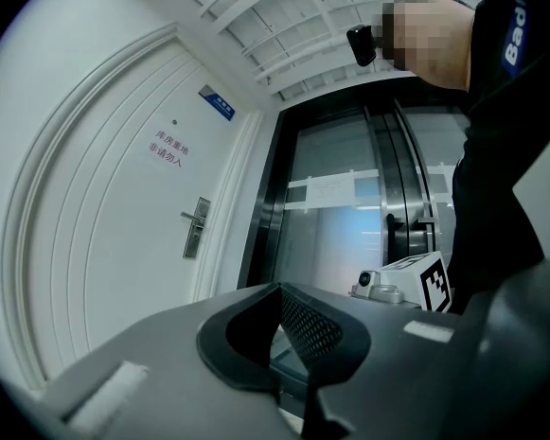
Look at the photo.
Query: Please report the distance between the lens and the spot at pixel (345, 109). (in centimeters) Round it.
Result: The depth is 112 cm.
Query: Determine whether the spot at pixel (168, 131) is positioned at a distance of less than 20 cm from the camera. Reply YES or NO.
Result: NO
Query: The spot at pixel (178, 103) is how far from the camera? (in centimeters) Round it.
Result: Maybe 56 cm.
Query: How far into the scene is the spot at pixel (297, 208), counting from the camera? (in centimeters) Round it.
Result: The depth is 99 cm.
Query: What's the depth to the spot at pixel (307, 279)? (in centimeters) Round it.
Result: The camera is 79 cm from the spot at pixel (307, 279).
